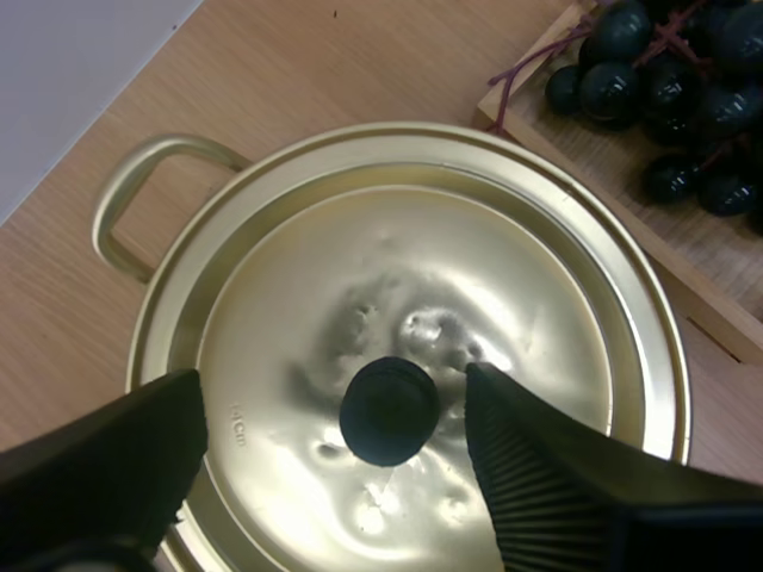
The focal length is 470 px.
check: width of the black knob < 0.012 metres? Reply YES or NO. NO
